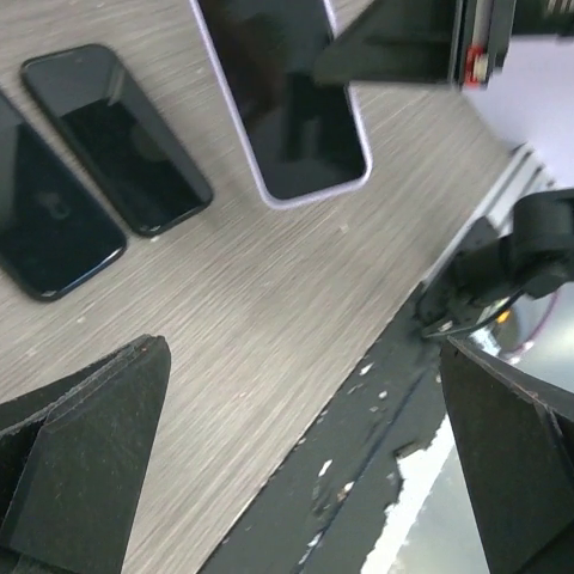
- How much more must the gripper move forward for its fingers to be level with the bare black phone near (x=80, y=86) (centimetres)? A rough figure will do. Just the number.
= 25
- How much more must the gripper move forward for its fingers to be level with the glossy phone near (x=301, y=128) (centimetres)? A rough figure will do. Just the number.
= 18
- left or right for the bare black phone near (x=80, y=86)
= left
